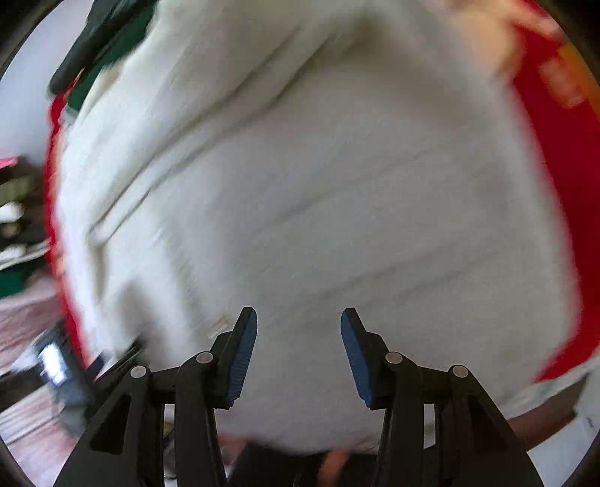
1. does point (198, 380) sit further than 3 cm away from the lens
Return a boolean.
True
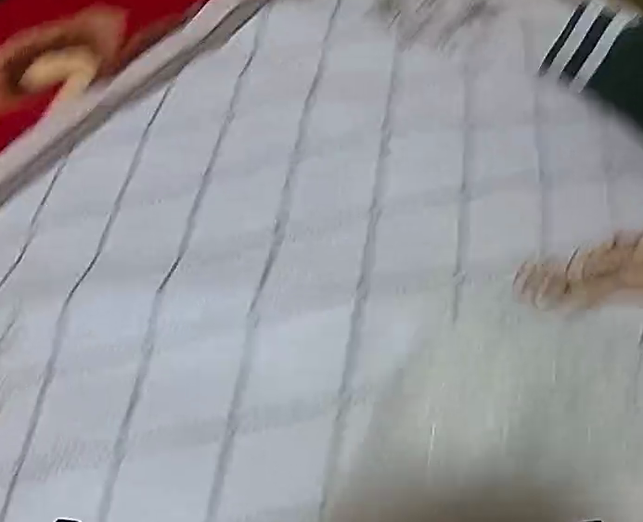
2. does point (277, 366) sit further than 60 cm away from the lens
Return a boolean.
False
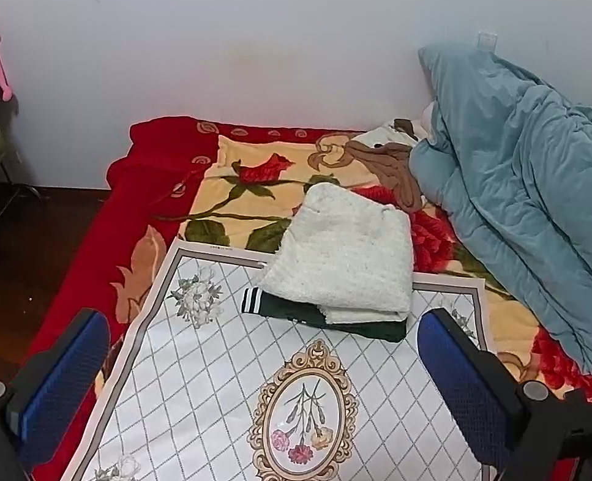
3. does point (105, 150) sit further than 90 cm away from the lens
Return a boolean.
True
